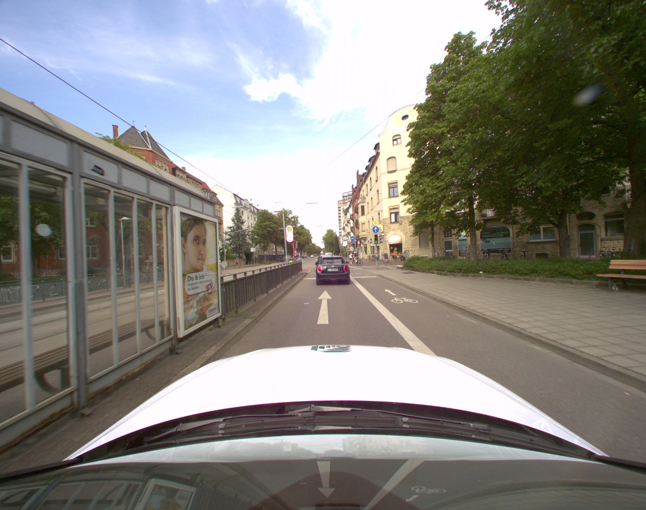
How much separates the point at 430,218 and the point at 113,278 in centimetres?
2612

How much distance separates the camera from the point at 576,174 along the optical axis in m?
10.4

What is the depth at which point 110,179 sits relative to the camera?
247 centimetres

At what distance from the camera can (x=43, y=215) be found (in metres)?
1.90

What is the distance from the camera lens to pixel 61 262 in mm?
1999

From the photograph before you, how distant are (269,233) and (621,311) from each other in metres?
62.1

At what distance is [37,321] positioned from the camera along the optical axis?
1812mm

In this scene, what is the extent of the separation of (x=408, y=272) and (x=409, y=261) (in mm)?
2803

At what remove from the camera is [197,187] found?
14.8 feet

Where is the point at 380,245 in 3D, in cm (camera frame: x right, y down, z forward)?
(792, -120, 3598)

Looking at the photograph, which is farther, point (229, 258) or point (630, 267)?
point (229, 258)

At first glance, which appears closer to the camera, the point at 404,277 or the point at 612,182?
the point at 612,182

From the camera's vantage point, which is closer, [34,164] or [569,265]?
[34,164]

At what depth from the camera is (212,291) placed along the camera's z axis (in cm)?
442

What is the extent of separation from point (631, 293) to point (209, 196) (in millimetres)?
10224

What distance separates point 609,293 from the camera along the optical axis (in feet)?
20.4

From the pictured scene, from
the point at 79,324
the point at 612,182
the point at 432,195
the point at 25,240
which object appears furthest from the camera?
the point at 432,195

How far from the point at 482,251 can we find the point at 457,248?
252cm

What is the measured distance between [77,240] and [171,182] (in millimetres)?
1564

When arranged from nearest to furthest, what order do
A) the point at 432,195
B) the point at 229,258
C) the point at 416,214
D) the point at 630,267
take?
1. the point at 630,267
2. the point at 432,195
3. the point at 416,214
4. the point at 229,258

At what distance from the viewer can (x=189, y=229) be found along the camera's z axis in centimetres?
374

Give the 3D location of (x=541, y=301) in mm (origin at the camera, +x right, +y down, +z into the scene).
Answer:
(5314, 1164, 5987)

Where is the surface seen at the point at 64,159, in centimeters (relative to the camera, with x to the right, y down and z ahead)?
(-221, -78, 203)
